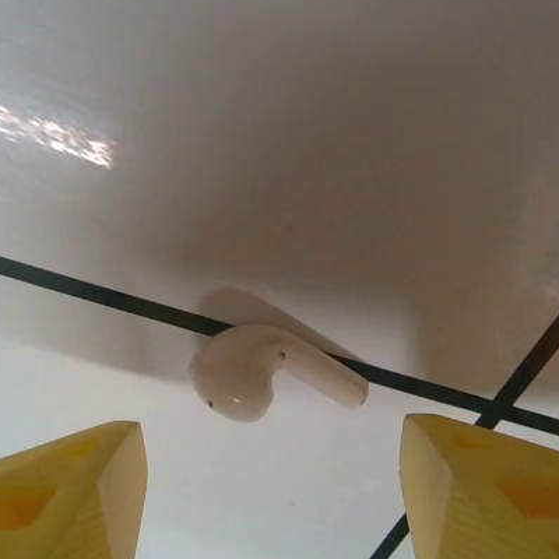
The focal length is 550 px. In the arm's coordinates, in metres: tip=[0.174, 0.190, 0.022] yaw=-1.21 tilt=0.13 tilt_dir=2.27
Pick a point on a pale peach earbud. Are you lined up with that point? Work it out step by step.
Pale peach earbud: at (266, 373)
Where the gripper would land: (277, 391)
Gap right in the image ≈ -0.001 m
Gap up in the image ≈ 0.011 m
Image right, in the arm's axes = (cos(yaw), sin(yaw)) = (cos(-1.21), sin(-1.21)) = (0.353, -0.936)
Image up, in the arm's axes = (-sin(yaw), cos(yaw)) = (0.936, 0.353)
Move = gap right × image right + gap up × image up = -0.001 × (0.353, -0.936) + 0.011 × (0.936, 0.353) = (0.010, 0.005) m
New position = tip + move = (0.174, 0.190) + (0.010, 0.005) = (0.184, 0.195) m
Distance to move = √(0.010² + 0.005²) = 0.011 m
Lined up (within 0.02 m)? 0.011 < 0.02, so yes
